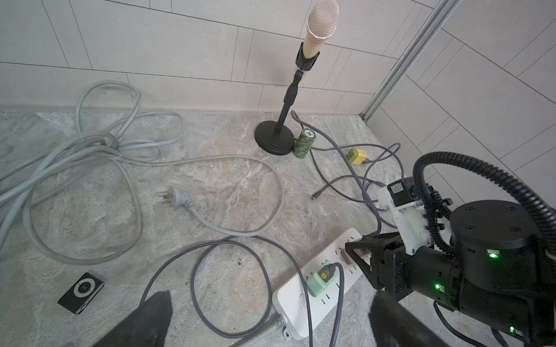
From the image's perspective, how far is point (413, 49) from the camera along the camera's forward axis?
675 mm

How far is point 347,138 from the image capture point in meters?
0.691

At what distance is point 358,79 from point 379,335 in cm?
74.4

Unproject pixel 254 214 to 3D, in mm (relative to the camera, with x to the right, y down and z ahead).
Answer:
(-48, 78, 421)

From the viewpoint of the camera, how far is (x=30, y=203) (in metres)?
0.282

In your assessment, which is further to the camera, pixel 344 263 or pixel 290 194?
pixel 290 194

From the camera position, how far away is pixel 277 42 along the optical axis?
521 millimetres

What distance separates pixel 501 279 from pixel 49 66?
0.751 m

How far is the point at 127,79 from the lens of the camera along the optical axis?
473 millimetres

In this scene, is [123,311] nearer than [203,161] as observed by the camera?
Yes

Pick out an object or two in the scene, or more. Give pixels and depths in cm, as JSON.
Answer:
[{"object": "mint-green charger block", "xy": [321, 276], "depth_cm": 30.7}, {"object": "marbled stone floor", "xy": [239, 190], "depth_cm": 44.1}, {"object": "grey click wheel", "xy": [81, 292], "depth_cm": 26.0}]

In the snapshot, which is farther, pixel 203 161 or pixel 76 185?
pixel 203 161

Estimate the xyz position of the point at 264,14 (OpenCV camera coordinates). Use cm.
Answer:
(-3.1, -32.6, 46.8)

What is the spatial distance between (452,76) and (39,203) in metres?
0.956

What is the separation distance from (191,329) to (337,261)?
259mm

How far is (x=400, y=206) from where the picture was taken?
285 mm

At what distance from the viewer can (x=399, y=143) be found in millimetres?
752

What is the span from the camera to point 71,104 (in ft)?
1.410
